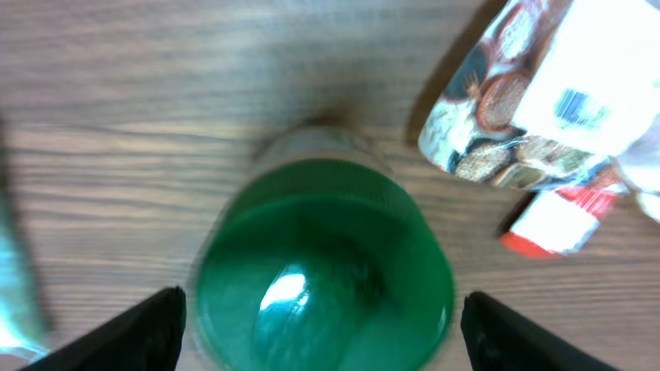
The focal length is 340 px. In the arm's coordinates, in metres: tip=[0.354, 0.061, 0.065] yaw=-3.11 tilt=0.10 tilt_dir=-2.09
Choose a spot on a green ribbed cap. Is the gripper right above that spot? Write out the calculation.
Green ribbed cap: pixel (324, 284)
Spot straight below the gripper: (326, 306)
Error right in the picture: about -0.001 m
Error up in the picture: about 0.018 m
Picture right, in the arm's axes = (cos(yaw), sin(yaw)) = (cos(-3.11), sin(-3.11)) = (-1.000, -0.032)
Picture up, in the arm's axes = (-sin(yaw), cos(yaw)) = (0.032, -1.000)
Move = error right * picture right + error up * picture up = -0.001 * (-1.000, -0.032) + 0.018 * (0.032, -1.000) = (0.002, -0.018) m
New position = tip + move = (0.354, 0.061) + (0.002, -0.018) = (0.356, 0.043) m
Distance to move = sqrt(0.002^2 + (-0.018)^2) = 0.018 m
Lined up (within 0.02 m)? 0.018 < 0.02, so yes
